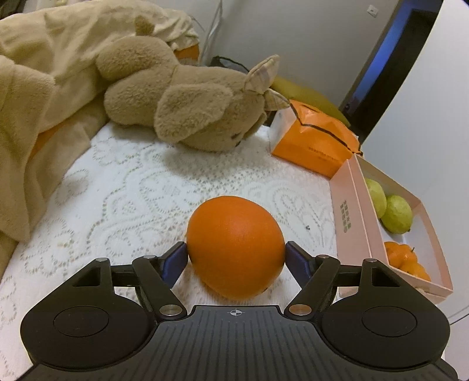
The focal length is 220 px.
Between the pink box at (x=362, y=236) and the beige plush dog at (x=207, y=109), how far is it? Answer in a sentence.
The distance separating the beige plush dog at (x=207, y=109) and the pink box at (x=362, y=236) is roughly 20.3 centimetres.

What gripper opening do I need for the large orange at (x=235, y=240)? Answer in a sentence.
In reality, the large orange at (x=235, y=240) is 5.9 centimetres wide.

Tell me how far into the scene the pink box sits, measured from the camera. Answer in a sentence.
The distance from the camera to the pink box is 20.1 centimetres.

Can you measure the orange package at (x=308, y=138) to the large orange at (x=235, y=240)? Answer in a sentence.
The Euclidean distance from the orange package at (x=308, y=138) to the large orange at (x=235, y=240) measures 23.1 centimetres.

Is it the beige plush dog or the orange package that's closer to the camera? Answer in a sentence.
The nearer to the camera, of the beige plush dog and the orange package, is the beige plush dog.

